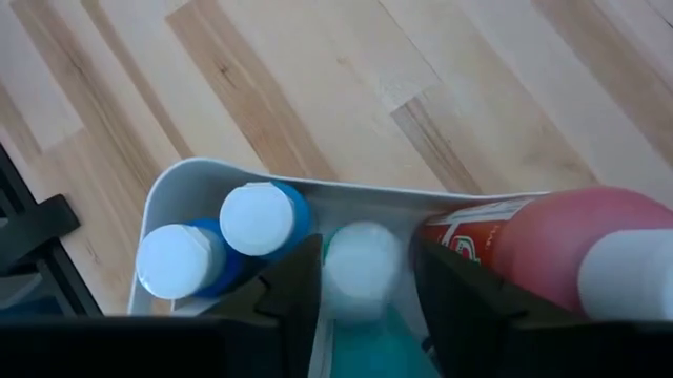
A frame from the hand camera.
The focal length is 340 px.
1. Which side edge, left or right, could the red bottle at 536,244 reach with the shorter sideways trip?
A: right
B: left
A
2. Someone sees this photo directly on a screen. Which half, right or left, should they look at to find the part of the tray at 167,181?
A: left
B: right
A
